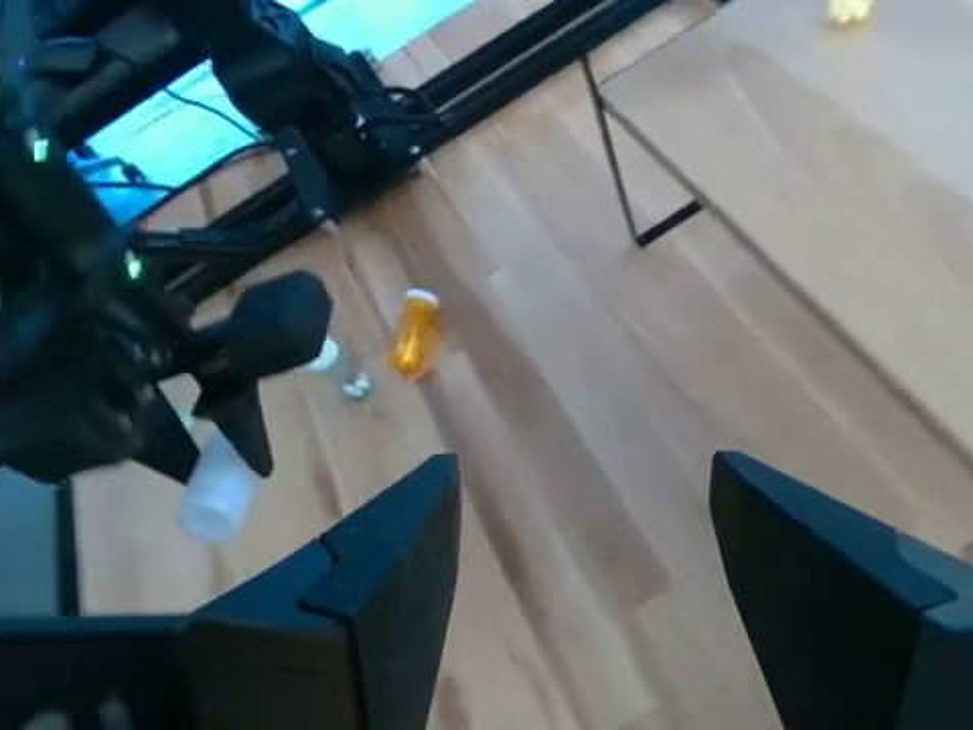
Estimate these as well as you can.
<question>how much distance between gripper fingers and the yellow-filled bottle near column 414, row 345
No need to be exact. Write numbers in words.</question>
<answer>Four hundred fifteen millimetres.</answer>
